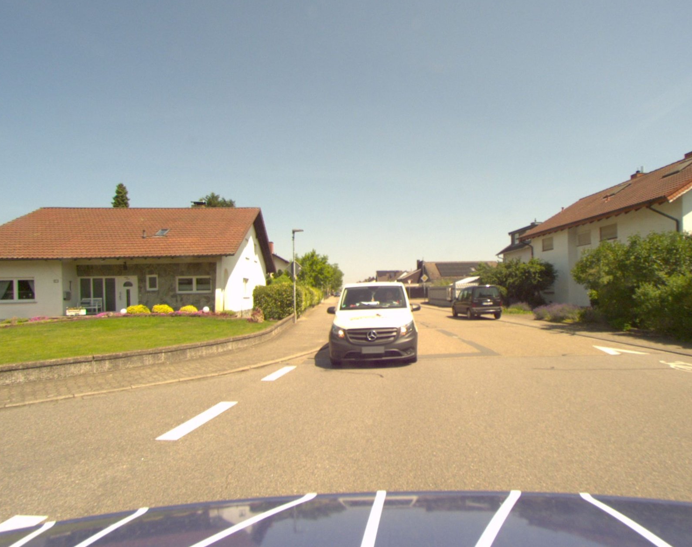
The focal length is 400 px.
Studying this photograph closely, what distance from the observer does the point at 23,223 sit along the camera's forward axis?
2646cm

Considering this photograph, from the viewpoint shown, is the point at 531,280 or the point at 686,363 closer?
the point at 686,363

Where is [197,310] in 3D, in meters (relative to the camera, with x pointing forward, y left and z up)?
(21.60, 7.67, -2.00)

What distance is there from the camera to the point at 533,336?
43.3 ft

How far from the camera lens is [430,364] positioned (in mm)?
8769

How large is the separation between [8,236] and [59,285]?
17.2 ft

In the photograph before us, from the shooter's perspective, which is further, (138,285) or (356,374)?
(138,285)

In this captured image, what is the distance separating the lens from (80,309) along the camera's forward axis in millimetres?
22434

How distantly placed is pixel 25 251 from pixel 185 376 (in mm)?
19393

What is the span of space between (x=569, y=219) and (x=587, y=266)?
494 inches

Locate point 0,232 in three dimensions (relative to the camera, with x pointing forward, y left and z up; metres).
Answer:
(25.06, 19.73, 2.25)

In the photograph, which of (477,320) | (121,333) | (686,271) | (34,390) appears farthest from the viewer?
(477,320)

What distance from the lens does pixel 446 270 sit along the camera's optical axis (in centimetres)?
7144

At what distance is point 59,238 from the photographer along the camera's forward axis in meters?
24.2

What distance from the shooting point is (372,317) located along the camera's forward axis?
8.47 meters

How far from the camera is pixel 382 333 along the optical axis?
309 inches

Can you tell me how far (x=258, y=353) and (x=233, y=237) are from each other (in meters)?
14.4

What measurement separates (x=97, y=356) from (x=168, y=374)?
13.9ft

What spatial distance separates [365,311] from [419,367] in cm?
176

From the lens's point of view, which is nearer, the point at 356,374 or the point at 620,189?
the point at 356,374

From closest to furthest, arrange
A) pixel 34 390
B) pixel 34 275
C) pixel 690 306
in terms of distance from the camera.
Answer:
pixel 34 390
pixel 690 306
pixel 34 275

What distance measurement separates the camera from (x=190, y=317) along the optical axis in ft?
67.0

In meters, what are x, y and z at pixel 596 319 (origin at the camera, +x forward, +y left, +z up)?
(14.47, -9.77, -1.81)
